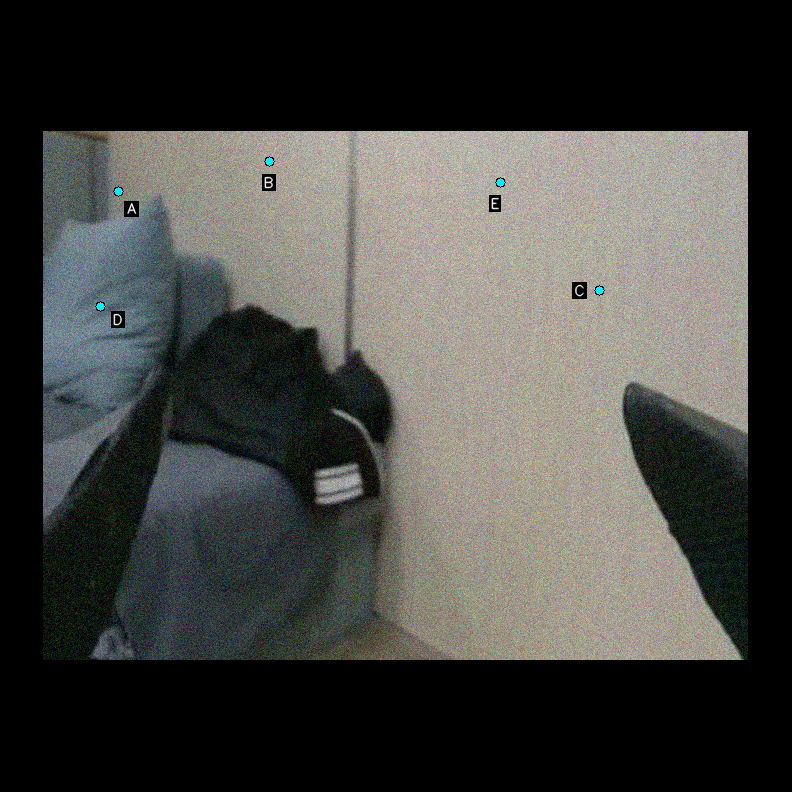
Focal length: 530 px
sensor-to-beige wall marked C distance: 776 mm.
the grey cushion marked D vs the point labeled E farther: The grey cushion marked D.
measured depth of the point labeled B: 1225 mm.
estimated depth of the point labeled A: 1745 mm.
